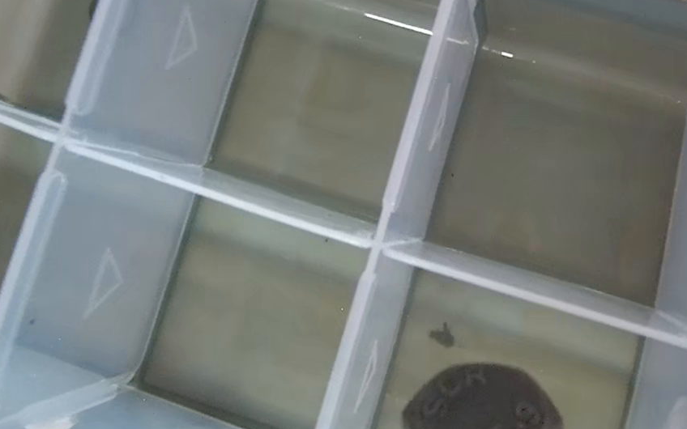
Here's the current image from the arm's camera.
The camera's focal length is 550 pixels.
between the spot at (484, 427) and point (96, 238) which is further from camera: Point (96, 238).
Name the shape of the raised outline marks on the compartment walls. The raised marks are triangles.
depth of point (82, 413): 0.163 meters.
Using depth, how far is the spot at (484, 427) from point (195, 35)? 0.127 meters.
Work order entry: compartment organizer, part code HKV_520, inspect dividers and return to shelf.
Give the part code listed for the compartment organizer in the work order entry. The part code listed is HKV_520.
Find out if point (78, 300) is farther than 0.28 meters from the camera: No.
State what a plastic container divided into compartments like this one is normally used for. It is normally used for storing and sorting small items.
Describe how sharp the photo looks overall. The photo looks somewhat soft and slightly blurry, with little fine detail.
